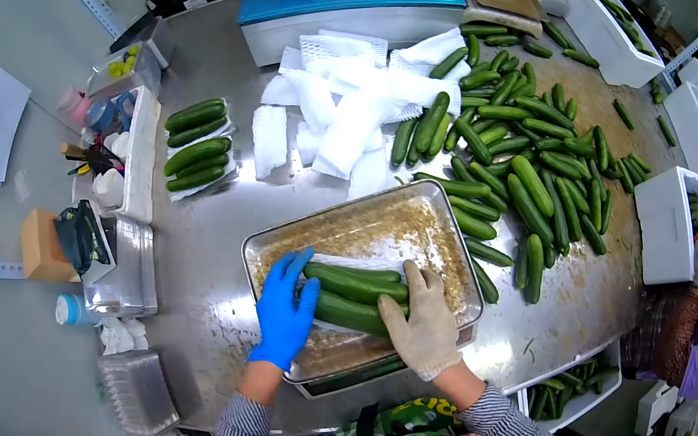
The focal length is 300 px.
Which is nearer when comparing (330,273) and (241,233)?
(330,273)

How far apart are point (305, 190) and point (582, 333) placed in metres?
0.73

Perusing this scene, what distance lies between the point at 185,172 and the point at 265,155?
190mm

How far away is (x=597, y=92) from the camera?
0.67m

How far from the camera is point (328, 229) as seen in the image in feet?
1.48

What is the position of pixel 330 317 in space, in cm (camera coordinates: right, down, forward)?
(-2.6, 13.2, 37.8)

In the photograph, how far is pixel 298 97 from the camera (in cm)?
58.8

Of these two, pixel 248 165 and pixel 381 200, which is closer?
pixel 381 200

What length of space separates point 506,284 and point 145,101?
92.4cm

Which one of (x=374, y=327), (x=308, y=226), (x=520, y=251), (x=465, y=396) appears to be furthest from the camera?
(x=520, y=251)

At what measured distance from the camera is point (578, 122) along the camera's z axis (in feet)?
2.00

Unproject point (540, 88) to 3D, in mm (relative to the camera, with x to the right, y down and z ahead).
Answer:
(537, -370, 651)

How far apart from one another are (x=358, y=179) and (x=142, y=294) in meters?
0.50

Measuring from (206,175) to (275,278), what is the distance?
29.9 centimetres

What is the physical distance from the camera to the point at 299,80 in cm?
57.5

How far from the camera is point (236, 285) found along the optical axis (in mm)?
541

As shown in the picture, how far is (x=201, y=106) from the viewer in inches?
22.26

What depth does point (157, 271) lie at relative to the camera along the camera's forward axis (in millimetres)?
558

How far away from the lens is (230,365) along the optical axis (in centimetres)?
51.3

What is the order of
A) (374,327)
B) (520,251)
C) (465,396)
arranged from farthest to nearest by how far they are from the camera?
1. (520,251)
2. (374,327)
3. (465,396)

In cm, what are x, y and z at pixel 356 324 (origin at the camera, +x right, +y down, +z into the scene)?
(1.0, 14.2, 38.0)

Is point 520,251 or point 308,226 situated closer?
point 308,226

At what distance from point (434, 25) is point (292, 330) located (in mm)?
687
